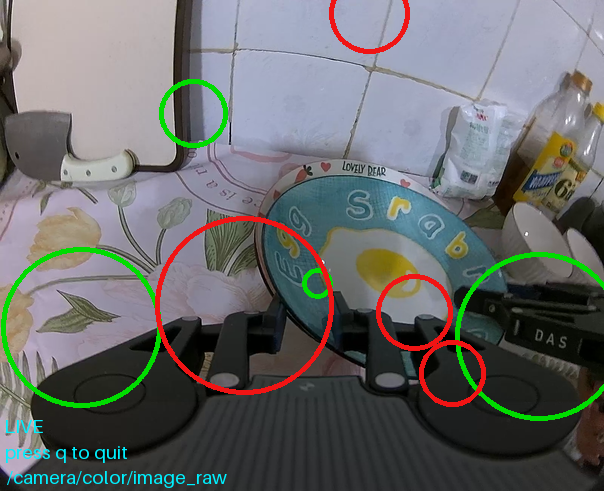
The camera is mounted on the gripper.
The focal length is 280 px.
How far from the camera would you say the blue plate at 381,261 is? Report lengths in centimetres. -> 20.9 cm.
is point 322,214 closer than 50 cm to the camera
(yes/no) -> Yes.
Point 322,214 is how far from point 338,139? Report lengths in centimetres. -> 16.2 cm.
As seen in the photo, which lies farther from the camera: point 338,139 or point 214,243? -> Point 338,139.
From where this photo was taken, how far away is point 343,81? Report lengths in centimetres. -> 28.2 cm.
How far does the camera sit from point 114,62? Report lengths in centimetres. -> 19.8 cm.
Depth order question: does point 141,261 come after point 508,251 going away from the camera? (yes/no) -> No.
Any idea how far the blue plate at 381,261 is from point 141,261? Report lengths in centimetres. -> 20.1 cm.
